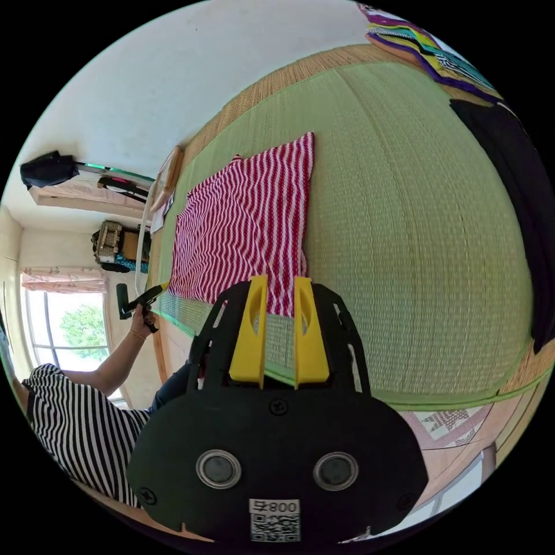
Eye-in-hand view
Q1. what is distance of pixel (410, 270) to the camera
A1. 13.0 cm

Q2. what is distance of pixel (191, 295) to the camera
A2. 38.3 cm

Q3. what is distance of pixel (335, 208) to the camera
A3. 18.2 cm

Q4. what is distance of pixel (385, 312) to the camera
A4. 14.2 cm

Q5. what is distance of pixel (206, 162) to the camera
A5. 44.0 cm

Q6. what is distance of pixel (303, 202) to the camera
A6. 20.3 cm

